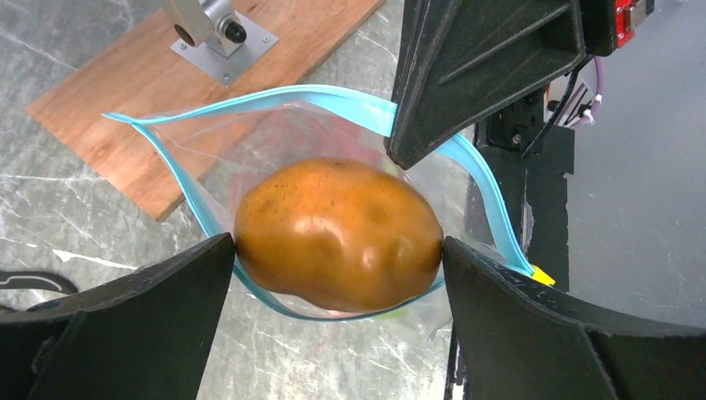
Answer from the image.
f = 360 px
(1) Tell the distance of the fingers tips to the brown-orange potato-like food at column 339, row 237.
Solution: 0.020 m
